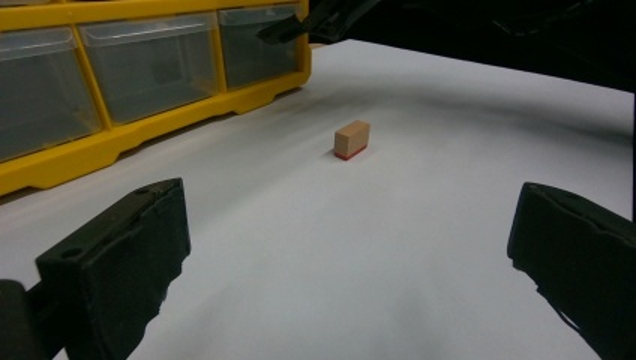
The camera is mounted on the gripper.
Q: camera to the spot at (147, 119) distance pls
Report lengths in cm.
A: About 29.8 centimeters from the camera.
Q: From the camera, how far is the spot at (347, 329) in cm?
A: I'd say 16.2 centimeters.
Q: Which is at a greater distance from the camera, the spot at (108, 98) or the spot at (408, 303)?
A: It would be the spot at (108, 98).
